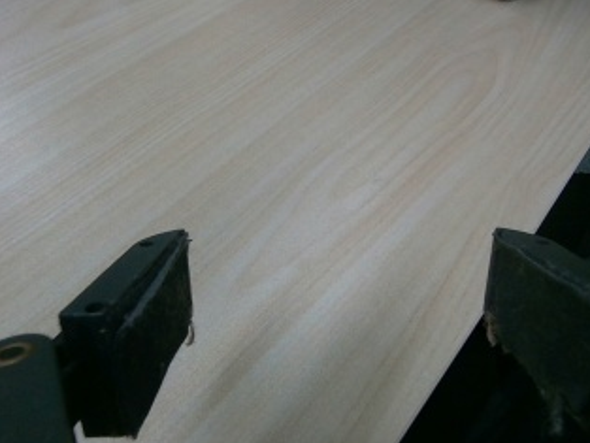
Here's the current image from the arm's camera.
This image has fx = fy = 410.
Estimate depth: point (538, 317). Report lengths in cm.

7.6 cm

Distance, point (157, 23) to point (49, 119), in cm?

8.0 cm

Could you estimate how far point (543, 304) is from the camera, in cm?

7.4 cm

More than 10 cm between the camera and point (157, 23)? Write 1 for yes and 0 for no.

1

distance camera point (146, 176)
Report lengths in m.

0.163 m

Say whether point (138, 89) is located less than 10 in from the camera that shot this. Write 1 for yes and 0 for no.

1

